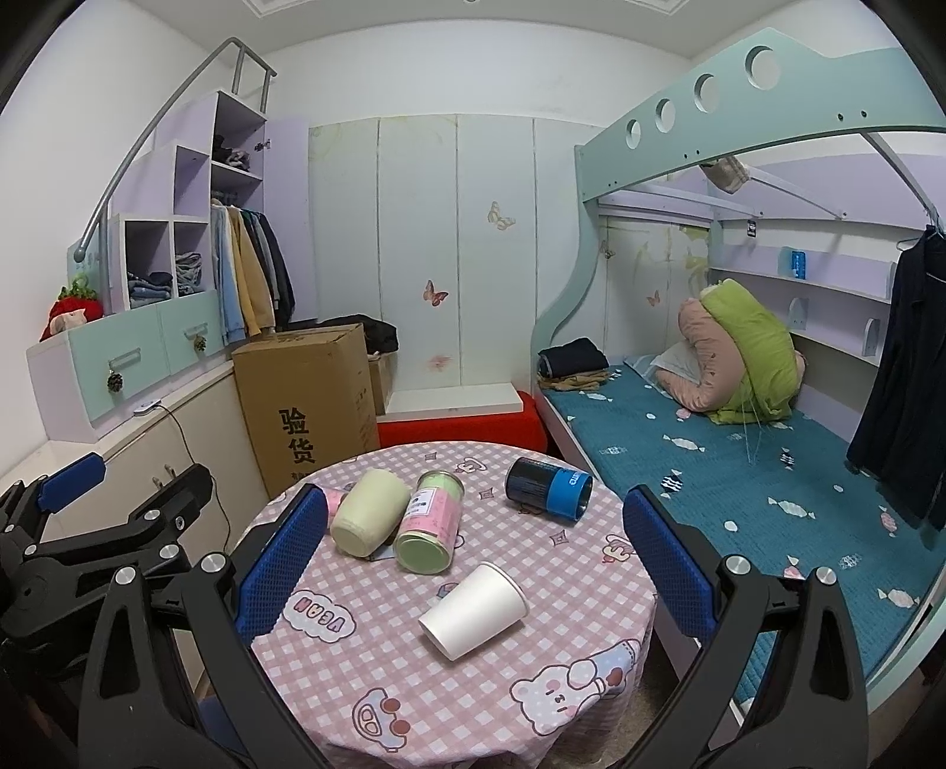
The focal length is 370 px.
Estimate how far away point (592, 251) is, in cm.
175.7
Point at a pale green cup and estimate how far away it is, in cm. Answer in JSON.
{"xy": [370, 512], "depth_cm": 41.8}
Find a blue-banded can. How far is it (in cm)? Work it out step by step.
Position in the image: (550, 488)
Edges: (540, 514), (554, 464)
Apparent span = √((554 − 540)² + (514 − 464)²) = 52 px
Real span ≈ 7.1 cm
Depth = focal length × real span ÷ apparent span = 370 × 7.1 ÷ 52 = 50.5 cm
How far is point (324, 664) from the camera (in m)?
0.260
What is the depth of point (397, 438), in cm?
159.6
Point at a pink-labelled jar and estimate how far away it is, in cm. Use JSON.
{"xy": [429, 521], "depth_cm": 39.3}
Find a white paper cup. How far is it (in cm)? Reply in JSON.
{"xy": [473, 610], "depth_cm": 28.2}
